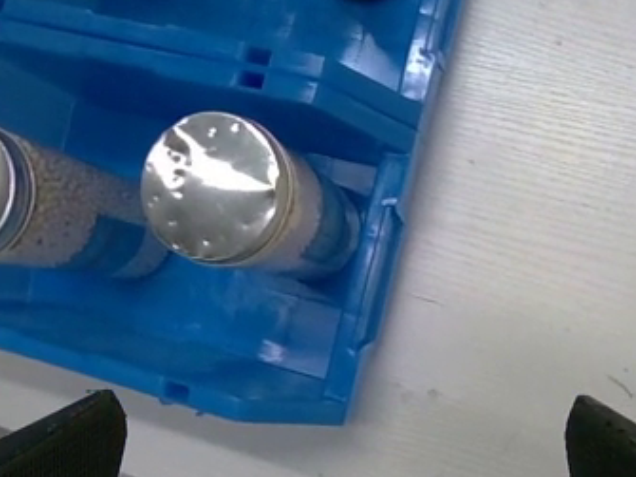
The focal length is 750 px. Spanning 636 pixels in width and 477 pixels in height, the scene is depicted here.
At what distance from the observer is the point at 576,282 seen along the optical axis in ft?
1.30

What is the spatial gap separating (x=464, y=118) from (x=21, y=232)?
238 mm

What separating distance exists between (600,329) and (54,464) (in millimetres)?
336

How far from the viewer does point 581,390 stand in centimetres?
38.9

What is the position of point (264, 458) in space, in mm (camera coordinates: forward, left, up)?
(432, 31, -130)

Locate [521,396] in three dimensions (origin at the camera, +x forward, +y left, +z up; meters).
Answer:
(0.397, -0.112, -0.087)

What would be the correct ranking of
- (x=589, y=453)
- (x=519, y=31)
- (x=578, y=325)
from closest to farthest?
(x=589, y=453) < (x=578, y=325) < (x=519, y=31)

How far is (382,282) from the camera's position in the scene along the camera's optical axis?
1.262ft

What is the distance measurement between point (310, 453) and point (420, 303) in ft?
0.36

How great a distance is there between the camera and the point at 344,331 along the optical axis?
0.37 meters

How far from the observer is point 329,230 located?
0.36 metres

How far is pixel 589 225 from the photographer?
39.8 centimetres

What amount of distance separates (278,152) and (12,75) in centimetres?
20.6

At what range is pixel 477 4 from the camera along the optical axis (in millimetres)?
427

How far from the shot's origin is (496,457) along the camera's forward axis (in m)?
0.40

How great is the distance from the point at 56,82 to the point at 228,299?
0.504 feet

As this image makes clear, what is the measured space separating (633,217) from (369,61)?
0.17 meters

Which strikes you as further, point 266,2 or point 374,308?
point 266,2

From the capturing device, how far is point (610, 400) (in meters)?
0.39

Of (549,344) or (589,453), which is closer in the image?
(589,453)

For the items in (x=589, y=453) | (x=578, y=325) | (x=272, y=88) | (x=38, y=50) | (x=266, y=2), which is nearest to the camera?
(x=589, y=453)

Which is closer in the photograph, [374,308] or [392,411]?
[374,308]

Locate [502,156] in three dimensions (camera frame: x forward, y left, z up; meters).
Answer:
(0.414, -0.103, 0.045)
